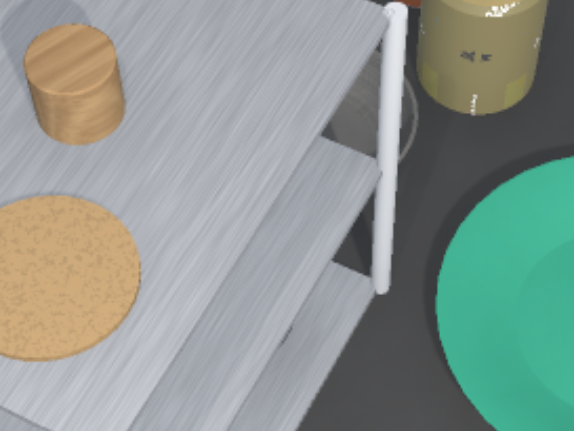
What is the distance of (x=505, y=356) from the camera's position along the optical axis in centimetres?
101.1

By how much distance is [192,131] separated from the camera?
777 mm

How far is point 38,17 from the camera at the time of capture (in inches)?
32.29

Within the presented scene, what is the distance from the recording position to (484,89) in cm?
110.0

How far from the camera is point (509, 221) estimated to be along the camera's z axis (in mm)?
1061

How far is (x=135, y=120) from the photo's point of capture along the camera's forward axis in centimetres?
78.1

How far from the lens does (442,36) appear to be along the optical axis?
42.20 inches

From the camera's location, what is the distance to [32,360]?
705 millimetres
